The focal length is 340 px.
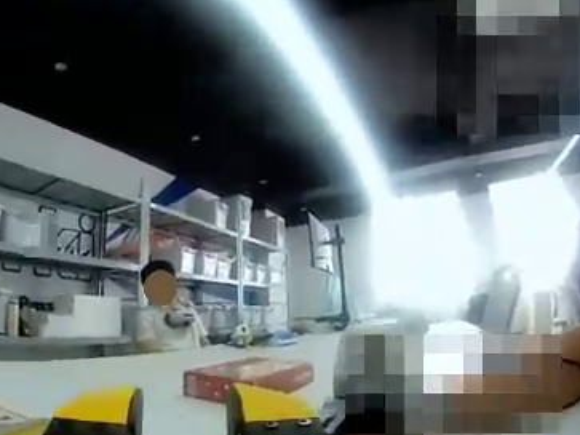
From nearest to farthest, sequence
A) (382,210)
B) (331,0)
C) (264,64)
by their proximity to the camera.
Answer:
(331,0)
(264,64)
(382,210)

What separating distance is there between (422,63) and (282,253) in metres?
3.638

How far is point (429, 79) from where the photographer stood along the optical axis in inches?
123.21

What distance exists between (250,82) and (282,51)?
0.466 m

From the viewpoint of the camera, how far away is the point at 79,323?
187.7 centimetres

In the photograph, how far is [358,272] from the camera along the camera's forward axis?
17.550ft

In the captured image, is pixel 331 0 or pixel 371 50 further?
pixel 371 50

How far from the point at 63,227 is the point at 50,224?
0.146 m

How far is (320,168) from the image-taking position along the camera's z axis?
4.873 m

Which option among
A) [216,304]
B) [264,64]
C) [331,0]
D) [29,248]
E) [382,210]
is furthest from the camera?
[382,210]

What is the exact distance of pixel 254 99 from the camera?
314.4 centimetres

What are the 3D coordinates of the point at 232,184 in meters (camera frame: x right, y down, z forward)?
(-0.849, -0.488, 4.942)

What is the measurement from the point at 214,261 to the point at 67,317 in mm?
1984

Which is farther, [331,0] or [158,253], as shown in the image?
[158,253]

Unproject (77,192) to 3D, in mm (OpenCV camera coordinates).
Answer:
(-1672, -217, 2289)

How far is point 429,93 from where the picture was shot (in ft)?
11.063

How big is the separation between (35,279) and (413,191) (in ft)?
17.555

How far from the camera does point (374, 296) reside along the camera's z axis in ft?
16.669

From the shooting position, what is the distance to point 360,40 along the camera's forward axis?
258.8 centimetres

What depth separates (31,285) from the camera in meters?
2.082

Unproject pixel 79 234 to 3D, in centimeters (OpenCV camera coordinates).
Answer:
(-192.5, 14.6, 265.8)

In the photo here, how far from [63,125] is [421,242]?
5.089m
